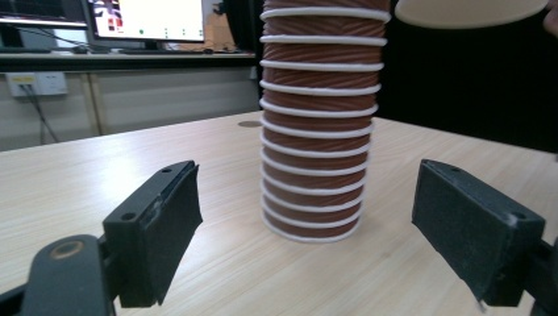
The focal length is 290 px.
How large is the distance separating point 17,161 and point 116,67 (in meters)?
0.983

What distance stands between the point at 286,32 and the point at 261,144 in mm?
267

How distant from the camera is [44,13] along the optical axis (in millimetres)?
1305

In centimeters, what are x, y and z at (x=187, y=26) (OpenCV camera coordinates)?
(-52.7, -76.3, 165.5)

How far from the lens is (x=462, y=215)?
7.8 centimetres

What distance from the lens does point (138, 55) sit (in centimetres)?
123.8

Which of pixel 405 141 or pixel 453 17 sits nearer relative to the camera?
pixel 453 17

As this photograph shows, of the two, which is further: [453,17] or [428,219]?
[453,17]

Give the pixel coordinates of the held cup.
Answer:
[461,12]

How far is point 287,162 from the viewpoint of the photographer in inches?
7.95

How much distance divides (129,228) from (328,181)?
5.96 inches

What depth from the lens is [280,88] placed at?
7.33 inches

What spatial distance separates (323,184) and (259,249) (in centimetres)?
6.7

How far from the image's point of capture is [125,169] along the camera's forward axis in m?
0.344

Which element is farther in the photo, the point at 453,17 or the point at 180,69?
the point at 180,69

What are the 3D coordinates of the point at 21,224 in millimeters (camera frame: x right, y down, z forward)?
(-211, 55, 233)

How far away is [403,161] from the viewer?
38.2 cm

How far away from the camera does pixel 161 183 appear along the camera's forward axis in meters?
0.083
